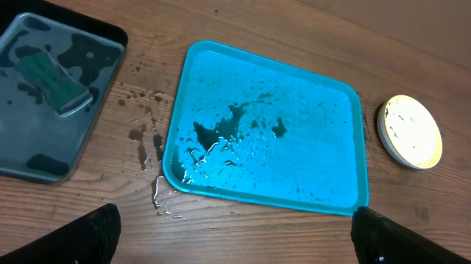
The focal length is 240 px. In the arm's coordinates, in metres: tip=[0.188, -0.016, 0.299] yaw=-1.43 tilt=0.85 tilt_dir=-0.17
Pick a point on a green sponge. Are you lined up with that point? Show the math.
Green sponge: pixel (54, 76)
Going straight down, the gripper lands at: (168, 216)
Gap right in the image ≈ -0.196 m
Gap up in the image ≈ 0.207 m
Image right, in the arm's axes = (cos(yaw), sin(yaw)) = (cos(-1.43), sin(-1.43)) = (0.140, -0.990)
Image up, in the arm's axes = (-sin(yaw), cos(yaw)) = (0.990, 0.140)
Move = gap right · image right + gap up · image up = -0.196 · (0.140, -0.990) + 0.207 · (0.990, 0.140) = (0.177, 0.223) m
Target = tip + move = (0.188, -0.016) + (0.177, 0.223) = (0.365, 0.207) m
Distance to move = √(0.177² + 0.223²) = 0.285 m
Lined up (within 0.02 m)? 0.285 ≥ 0.02, so no
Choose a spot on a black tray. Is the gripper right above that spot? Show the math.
Black tray: pixel (22, 157)
Going straight down, the gripper lands at: (168, 216)
Gap right in the image ≈ -0.207 m
Gap up in the image ≈ 0.077 m
Image right, in the arm's axes = (cos(yaw), sin(yaw)) = (cos(-1.43), sin(-1.43)) = (0.140, -0.990)
Image up, in the arm's axes = (-sin(yaw), cos(yaw)) = (0.990, 0.140)
Move = gap right · image right + gap up · image up = -0.207 · (0.140, -0.990) + 0.077 · (0.990, 0.140) = (0.047, 0.216) m
Target = tip + move = (0.188, -0.016) + (0.047, 0.216) = (0.235, 0.200) m
Distance to move = √(0.047² + 0.216²) = 0.221 m
Lined up (within 0.02 m)? 0.221 ≥ 0.02, so no
